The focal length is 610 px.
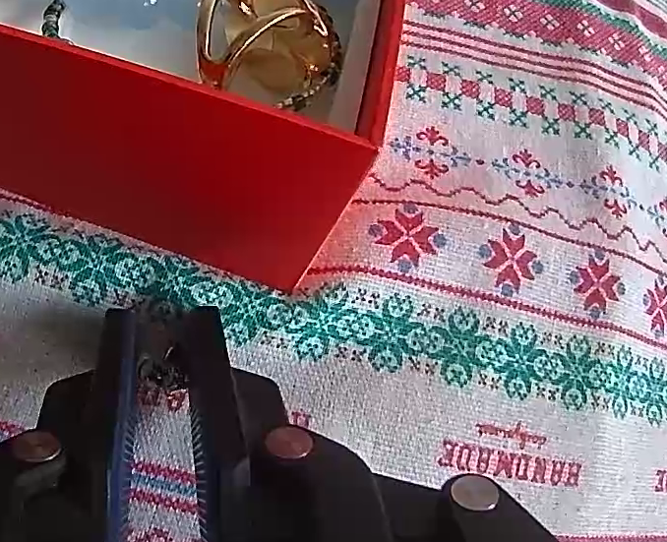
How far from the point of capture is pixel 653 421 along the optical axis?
155 millimetres

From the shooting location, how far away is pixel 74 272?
0.401 feet

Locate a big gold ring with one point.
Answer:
(263, 42)

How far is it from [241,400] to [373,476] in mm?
27

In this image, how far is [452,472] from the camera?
13.2 cm

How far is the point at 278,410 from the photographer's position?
9.9 cm

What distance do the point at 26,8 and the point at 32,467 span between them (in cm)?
9.6

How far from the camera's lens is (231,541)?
75mm

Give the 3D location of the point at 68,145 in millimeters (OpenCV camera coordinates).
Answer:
(-49, -23, 103)

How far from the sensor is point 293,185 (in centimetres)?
10.1

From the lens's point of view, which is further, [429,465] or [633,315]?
[633,315]

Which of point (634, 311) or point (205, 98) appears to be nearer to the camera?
point (205, 98)

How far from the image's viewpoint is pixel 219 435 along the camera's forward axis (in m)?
0.087

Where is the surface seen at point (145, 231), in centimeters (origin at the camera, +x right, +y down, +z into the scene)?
(-4.0, -0.8, 12.5)

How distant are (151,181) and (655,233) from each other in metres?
0.155

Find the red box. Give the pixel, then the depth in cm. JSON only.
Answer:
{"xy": [86, 141], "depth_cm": 10.1}

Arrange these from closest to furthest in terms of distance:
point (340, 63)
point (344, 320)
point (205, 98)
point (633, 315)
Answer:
point (205, 98) → point (340, 63) → point (344, 320) → point (633, 315)

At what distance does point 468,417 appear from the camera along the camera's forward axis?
13.7cm

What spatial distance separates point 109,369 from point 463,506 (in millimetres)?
61
